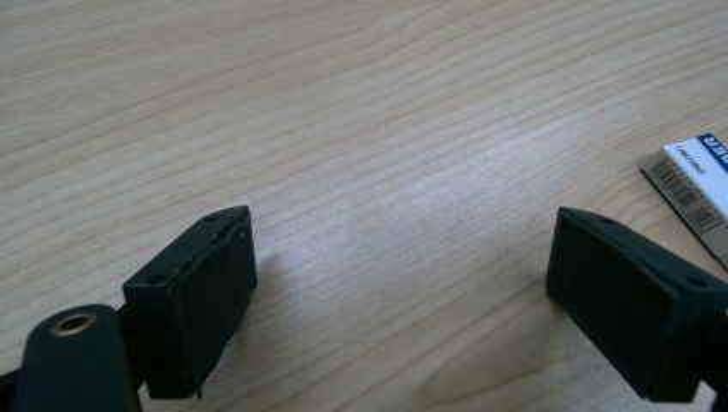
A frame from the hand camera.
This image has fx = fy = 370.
<question>Does the gap between the lens and the surface at (526, 93) exceed 70 mm? Write 1 for yes and 0 for no.</question>
<answer>1</answer>
<question>please estimate depth for the surface at (127, 193)
In millimetres, please.</question>
<answer>116 mm, roughly.</answer>
<question>What distance is the surface at (248, 145) from the camera at? In millimetres, please.</question>
<answer>It's 125 mm away.</answer>
<question>Camera distance of the surface at (570, 67)? In millimetres, please.</question>
<answer>Depth: 142 mm.</answer>
<question>Please tell me the depth of the surface at (239, 162) as seen from the camera. In millimetres, please.</question>
<answer>The camera is 121 mm from the surface at (239, 162).</answer>
<question>what is distance of the surface at (680, 26) to the camera
In millimetres, please.</question>
<answer>Somewhere near 153 mm.</answer>
